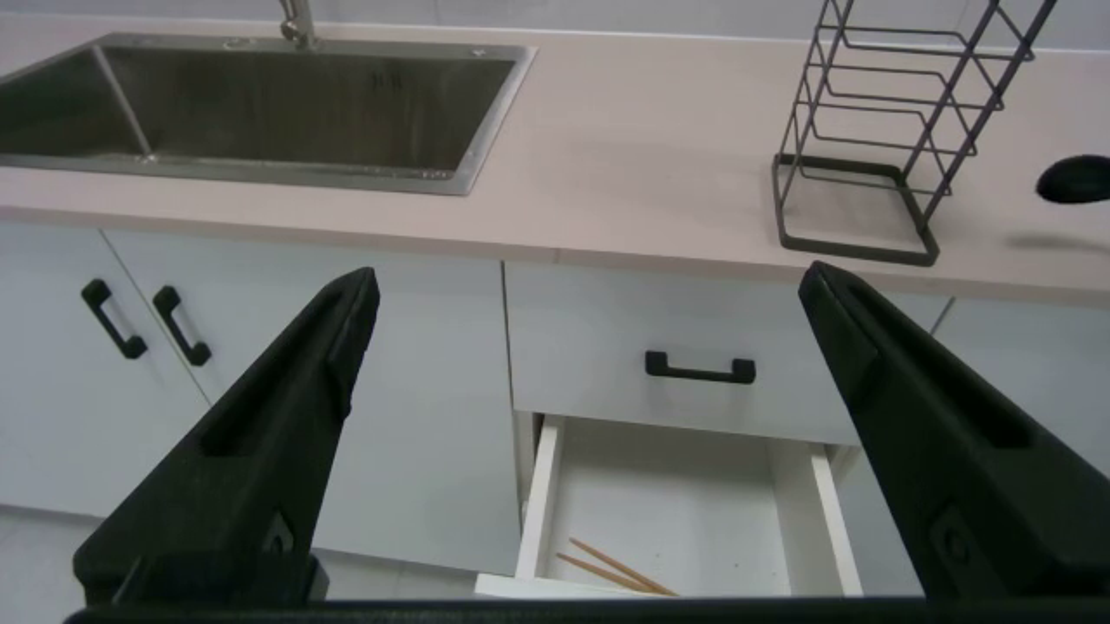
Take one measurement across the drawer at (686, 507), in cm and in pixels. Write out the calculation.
Physical size ≈ 31.8 cm
Opposite edges: (528, 507), (838, 507)
Size in pixels = 838 − 528 = 310 px
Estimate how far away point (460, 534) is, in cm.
80.0
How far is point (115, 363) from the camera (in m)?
0.64
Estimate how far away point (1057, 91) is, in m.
0.73
